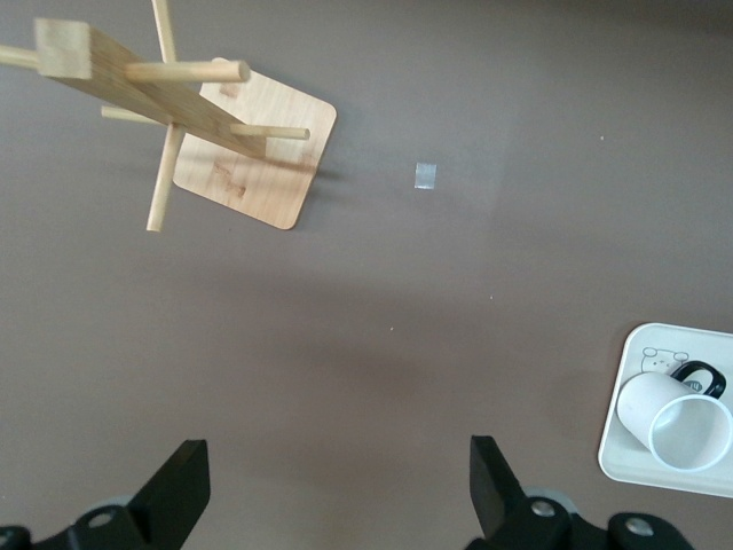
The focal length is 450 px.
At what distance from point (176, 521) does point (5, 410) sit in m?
0.663

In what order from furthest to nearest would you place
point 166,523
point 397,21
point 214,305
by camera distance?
1. point 214,305
2. point 397,21
3. point 166,523

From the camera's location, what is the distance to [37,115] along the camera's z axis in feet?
1.793

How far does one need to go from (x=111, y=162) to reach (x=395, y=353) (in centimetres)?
43.4

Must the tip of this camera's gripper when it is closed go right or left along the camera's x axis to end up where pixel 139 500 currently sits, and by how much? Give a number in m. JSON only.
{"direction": "left", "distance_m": 0.051}

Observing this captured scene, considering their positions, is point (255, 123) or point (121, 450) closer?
point (255, 123)

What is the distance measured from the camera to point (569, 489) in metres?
0.602

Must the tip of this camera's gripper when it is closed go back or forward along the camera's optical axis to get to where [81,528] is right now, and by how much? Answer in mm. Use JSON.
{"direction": "back", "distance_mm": 64}

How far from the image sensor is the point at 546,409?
0.586m

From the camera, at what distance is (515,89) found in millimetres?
530

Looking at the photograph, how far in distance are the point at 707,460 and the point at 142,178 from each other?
0.754m

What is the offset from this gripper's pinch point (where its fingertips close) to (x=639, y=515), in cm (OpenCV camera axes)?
(7.0, -1.0, -6.7)

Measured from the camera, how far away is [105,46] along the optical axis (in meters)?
0.218

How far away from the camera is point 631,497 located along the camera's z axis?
602 millimetres

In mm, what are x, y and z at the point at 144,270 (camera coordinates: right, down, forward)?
(-292, -12, 572)

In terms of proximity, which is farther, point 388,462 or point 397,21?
point 388,462

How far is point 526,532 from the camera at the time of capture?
0.313 feet

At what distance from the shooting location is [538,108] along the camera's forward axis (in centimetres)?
53.2

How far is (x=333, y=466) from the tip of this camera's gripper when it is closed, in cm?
48.3

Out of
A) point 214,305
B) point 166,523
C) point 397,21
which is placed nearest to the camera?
point 166,523

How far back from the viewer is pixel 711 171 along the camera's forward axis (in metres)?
0.538

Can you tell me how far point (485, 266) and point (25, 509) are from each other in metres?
0.722

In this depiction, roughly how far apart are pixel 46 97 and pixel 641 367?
2.709 ft

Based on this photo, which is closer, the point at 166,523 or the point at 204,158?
the point at 166,523

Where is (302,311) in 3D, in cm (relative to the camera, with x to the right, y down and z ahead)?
(-8.7, 4.0, 57.5)

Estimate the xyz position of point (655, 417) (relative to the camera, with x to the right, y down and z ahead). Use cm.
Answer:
(32.0, 15.4, 49.4)

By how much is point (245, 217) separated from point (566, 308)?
0.424 meters
